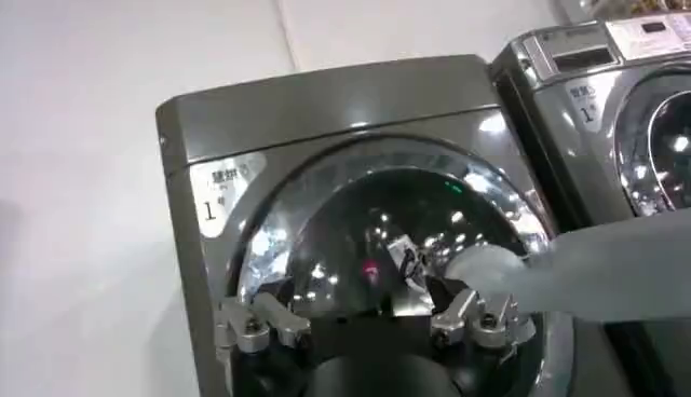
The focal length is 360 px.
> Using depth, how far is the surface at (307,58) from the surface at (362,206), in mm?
around 960 millimetres
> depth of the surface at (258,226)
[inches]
around 20.3 inches
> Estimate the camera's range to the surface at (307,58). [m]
around 1.341 metres
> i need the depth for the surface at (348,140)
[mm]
around 568 millimetres
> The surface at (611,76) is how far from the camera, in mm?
around 704 millimetres
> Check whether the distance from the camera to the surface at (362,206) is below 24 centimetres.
no
